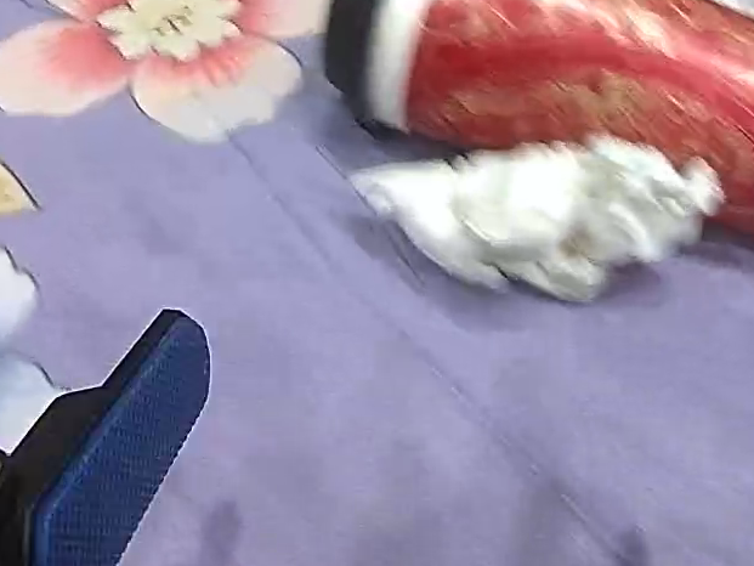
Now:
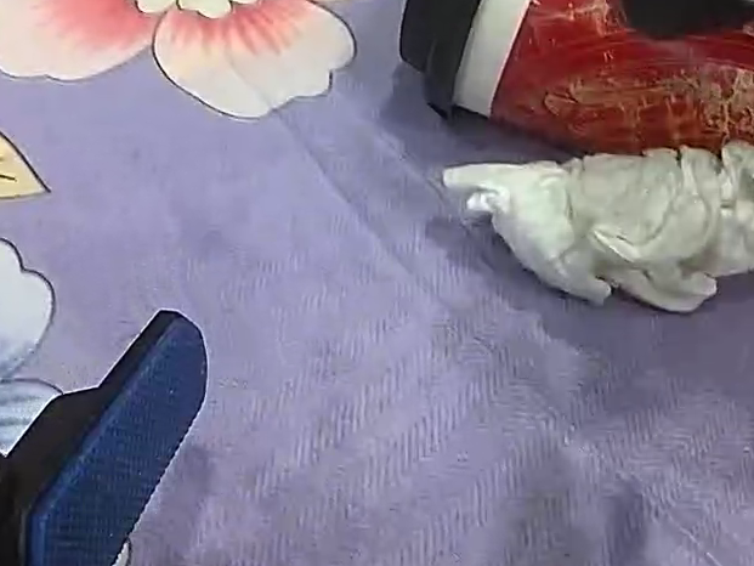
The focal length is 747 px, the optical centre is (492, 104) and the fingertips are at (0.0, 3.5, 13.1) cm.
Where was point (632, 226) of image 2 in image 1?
[506, 216]
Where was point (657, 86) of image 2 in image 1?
[535, 94]
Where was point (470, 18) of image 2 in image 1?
[366, 44]
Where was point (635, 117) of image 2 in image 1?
[520, 122]
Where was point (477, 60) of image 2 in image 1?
[381, 80]
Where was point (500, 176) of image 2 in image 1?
[396, 175]
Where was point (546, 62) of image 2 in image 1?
[438, 78]
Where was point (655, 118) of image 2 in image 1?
[536, 122]
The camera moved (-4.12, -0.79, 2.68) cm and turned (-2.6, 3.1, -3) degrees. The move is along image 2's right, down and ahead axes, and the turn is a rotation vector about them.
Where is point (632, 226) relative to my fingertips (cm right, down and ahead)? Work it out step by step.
Match in image 1: (506, 216)
Lens distortion: small
With the camera's turn undone = (506, 216) rotated by (2.6, -3.1, 3) degrees = (461, 181)
Shift in x = 461 - 632 = -171 px
Pixels from centre = 461 - 492 = -31 px
Depth = (focal length * move right - pixels from centre * move ahead) / shift = (747 * (-4.12) - (-31) * 2.68) / (-171) = (-3077.64 - (-83.08)) / (-171) = -2994.56 / (-171) = 17.5 cm
Right of the camera = (x - centre x) * depth / focal length = (632 - 492) * 17.5 / 747 = 3.3 cm
Down from the camera = (y - centre y) * depth / focal length = (226 - 104) * 17.5 / 747 = 2.9 cm
From the fingertips = (right, down, depth) - fingertips = (3.3, 2.9, 17.5) - (0.0, 3.5, 13.1) = (3.3, -0.6, 4.4) cm
Between the fingers? no
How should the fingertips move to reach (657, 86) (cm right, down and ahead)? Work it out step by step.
Match in image 1: (535, 94)
Lens distortion: small
With the camera's turn undone = (535, 94) rotated by (2.6, -3.1, 3) degrees = (496, 61)
Shift in x = 496 - 657 = -161 px
Pixels from centre = 496 - 492 = 4 px
Depth = (focal length * move right - pixels from centre * move ahead) / shift = (747 * (-4.12) - 4 * 2.68) / (-161) = (-3077.64 - 10.72) / (-161) = -3088.36 / (-161) = 19.2 cm
Right of the camera = (x - centre x) * depth / focal length = (657 - 492) * 19.2 / 747 = 4.2 cm
Down from the camera = (y - centre y) * depth / focal length = (86 - 104) * 19.2 / 747 = -0.5 cm
From the fingertips = (right, down, depth) - fingertips = (4.2, -0.5, 19.2) - (0.0, 3.5, 13.1) = (4.2, -4.0, 6.1) cm
Between the fingers? no
